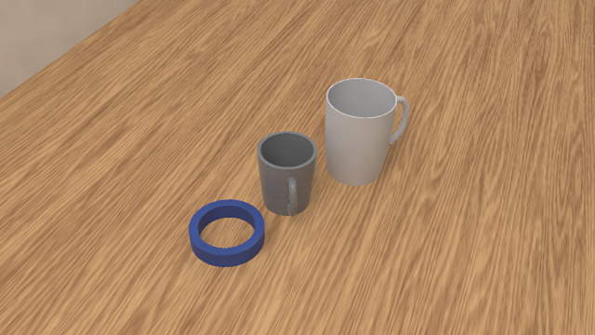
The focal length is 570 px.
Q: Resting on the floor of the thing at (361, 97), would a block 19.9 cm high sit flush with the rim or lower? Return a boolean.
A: False
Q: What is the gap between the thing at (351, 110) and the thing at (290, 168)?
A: About 3.5 cm
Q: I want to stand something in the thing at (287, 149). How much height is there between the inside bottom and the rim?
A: About 8.9 cm
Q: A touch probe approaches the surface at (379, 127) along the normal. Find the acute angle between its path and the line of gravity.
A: About 89 deg
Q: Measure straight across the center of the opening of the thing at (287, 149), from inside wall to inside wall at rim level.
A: About 7.2 cm
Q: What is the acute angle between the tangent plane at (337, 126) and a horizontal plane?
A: About 89 deg
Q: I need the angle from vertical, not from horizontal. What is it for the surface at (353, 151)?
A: About 3 deg
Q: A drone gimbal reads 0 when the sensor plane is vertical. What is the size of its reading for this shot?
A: About 41 deg
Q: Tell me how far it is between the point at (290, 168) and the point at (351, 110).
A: About 18.2 cm
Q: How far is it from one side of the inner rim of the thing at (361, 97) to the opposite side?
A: About 9.5 cm
